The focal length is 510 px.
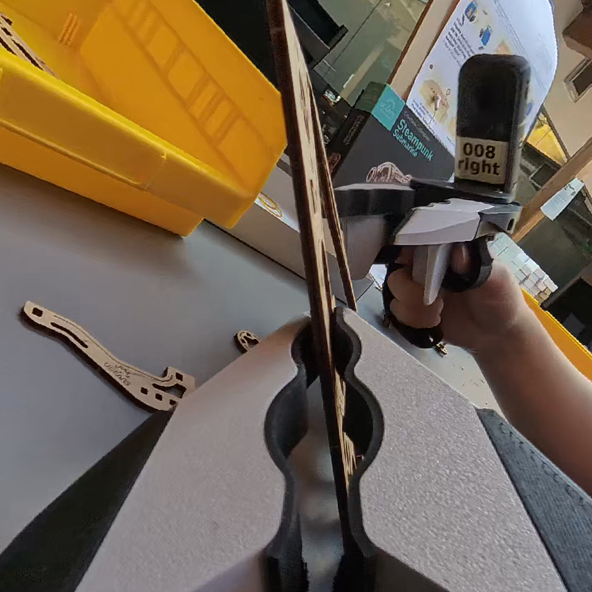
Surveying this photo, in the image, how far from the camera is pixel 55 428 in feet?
0.52

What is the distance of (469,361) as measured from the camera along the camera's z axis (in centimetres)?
65.6

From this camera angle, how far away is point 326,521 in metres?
0.20

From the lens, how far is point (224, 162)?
337 millimetres

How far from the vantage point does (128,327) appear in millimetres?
225

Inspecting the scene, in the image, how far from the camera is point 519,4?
83.3cm

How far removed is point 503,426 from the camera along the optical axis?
0.09 m

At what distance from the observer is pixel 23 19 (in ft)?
1.49

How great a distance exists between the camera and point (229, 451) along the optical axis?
0.09 metres

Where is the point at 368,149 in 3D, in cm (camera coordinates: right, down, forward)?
(9.9, -18.2, 68.6)
